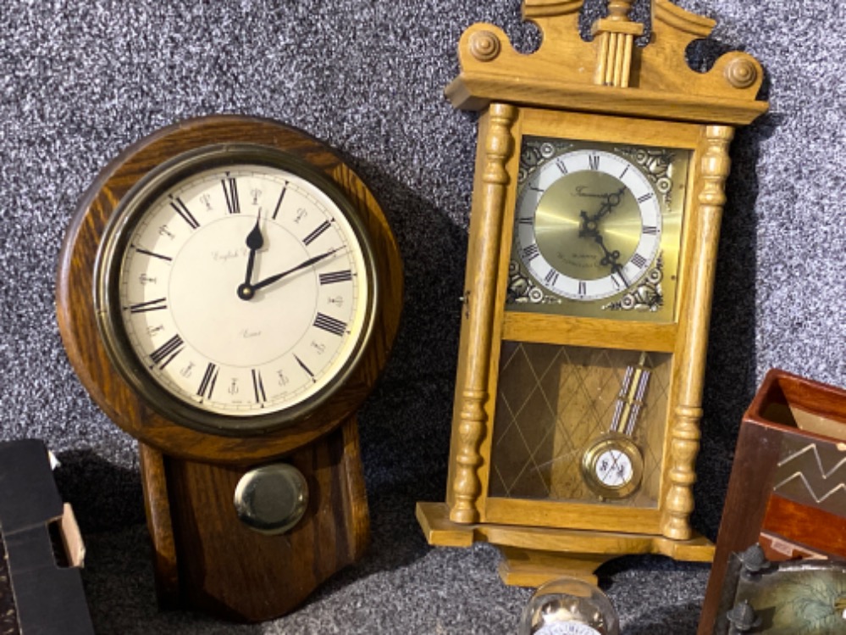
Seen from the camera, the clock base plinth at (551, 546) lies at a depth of 1.35 meters.
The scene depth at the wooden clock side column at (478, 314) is 1.34 meters.
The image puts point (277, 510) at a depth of 1.29 meters.
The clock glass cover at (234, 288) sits 1.25 meters from the camera.
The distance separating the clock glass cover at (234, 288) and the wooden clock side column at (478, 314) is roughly 0.24 meters.
